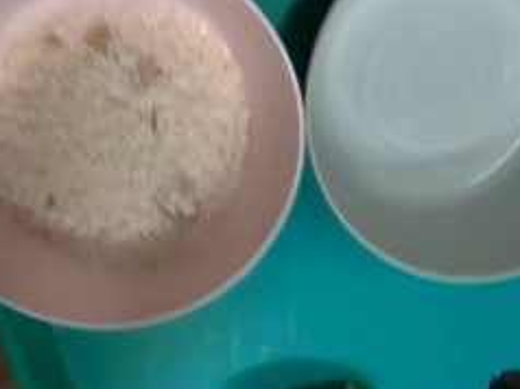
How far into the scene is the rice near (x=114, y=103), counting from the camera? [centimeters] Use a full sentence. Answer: The camera is separated from the rice near (x=114, y=103) by 24 centimeters.
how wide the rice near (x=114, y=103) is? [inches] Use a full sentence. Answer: For the rice near (x=114, y=103), the width is 4 inches.
